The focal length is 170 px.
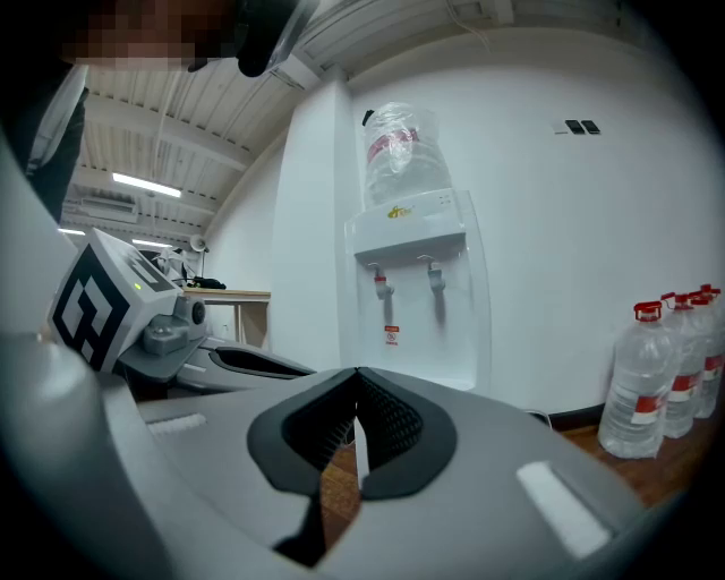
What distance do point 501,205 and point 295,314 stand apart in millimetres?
949

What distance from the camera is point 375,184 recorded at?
439 mm

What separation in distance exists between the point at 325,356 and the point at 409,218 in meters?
0.591

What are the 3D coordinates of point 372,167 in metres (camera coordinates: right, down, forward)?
(0.026, -0.349, 0.447)

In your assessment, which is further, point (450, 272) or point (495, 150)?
point (495, 150)

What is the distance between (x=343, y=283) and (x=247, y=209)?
7.140 feet

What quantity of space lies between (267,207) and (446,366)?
1.987 m

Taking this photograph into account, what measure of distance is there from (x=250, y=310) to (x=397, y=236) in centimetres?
180.7

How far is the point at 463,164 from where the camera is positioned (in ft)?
1.728

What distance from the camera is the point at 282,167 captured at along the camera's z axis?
1032mm

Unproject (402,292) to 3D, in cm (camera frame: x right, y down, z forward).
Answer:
(8.4, 1.8, 35.8)

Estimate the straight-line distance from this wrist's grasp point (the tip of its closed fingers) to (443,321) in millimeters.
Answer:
262

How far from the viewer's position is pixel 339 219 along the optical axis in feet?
2.241

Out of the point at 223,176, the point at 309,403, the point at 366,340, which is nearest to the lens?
the point at 309,403

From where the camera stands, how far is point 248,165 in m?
2.001

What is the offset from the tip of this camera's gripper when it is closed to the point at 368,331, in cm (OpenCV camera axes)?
(1.9, 5.5, 27.7)

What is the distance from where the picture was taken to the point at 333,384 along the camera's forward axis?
0.270 ft

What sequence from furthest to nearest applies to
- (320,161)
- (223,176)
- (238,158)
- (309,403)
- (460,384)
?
(223,176) > (238,158) > (320,161) > (460,384) > (309,403)

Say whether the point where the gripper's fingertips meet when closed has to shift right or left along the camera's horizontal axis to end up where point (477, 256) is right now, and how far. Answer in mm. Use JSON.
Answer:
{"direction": "right", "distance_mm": 208}

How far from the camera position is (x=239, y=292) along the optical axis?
1080 mm

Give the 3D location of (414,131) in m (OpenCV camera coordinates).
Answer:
(0.138, -0.415, 0.360)

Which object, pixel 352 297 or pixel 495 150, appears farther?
pixel 495 150

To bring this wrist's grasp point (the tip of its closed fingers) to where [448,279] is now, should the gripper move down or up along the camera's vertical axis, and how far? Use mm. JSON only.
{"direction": "up", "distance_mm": 63}

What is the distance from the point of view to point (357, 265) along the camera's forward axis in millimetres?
391

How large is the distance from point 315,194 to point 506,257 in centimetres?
84.5

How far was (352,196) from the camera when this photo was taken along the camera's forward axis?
2.500 ft
